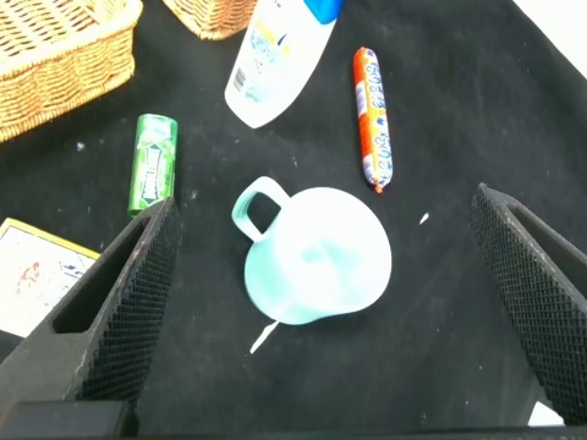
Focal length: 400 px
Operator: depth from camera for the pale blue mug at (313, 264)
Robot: Maybe 23.0 cm.
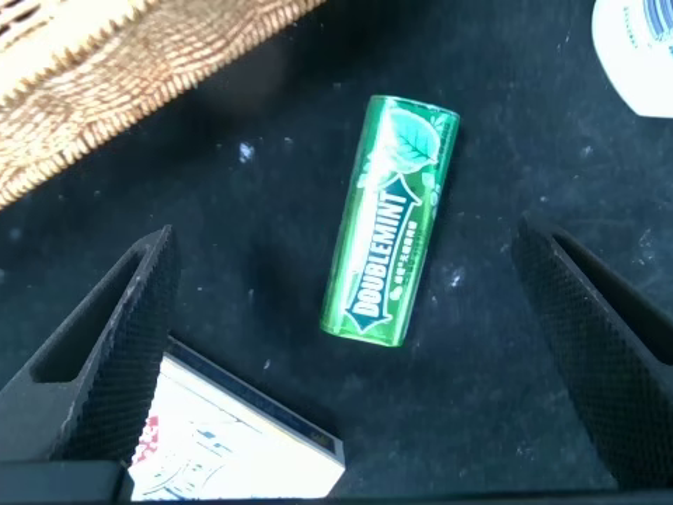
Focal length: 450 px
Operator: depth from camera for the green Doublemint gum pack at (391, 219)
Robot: Maybe 14.9 cm.
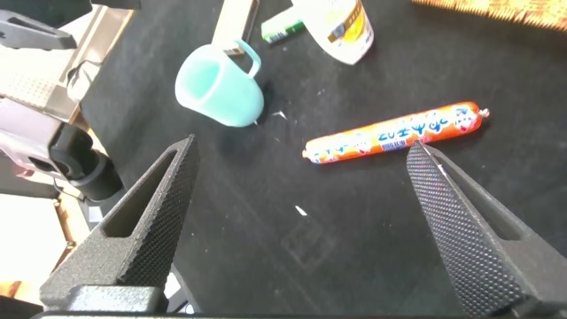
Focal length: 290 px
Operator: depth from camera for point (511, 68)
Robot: Maybe 25.6 cm.
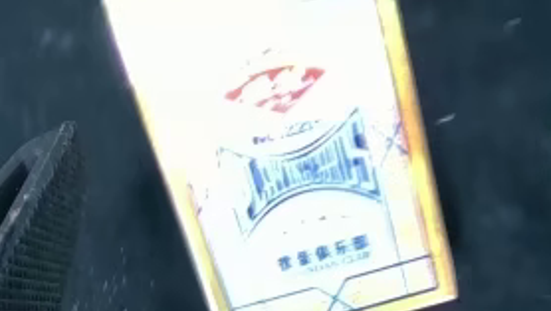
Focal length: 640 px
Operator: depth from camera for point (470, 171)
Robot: Maybe 17.1 cm.
